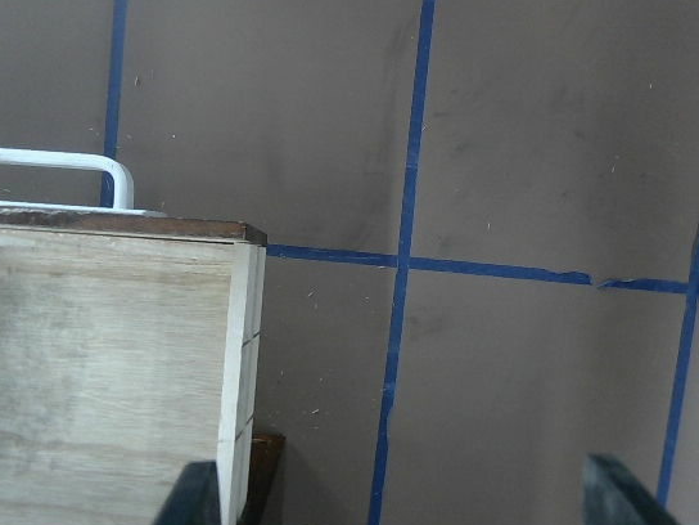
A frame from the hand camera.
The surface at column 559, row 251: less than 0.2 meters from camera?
no
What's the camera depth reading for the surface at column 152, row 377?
about 0.372 meters
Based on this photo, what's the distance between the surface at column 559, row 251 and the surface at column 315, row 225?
about 0.201 meters
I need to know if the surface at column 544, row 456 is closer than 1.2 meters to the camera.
yes
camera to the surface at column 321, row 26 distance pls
about 0.473 meters
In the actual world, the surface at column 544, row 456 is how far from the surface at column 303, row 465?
about 0.202 meters
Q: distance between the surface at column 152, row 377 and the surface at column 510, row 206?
about 0.301 meters
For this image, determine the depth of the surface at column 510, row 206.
about 0.484 meters
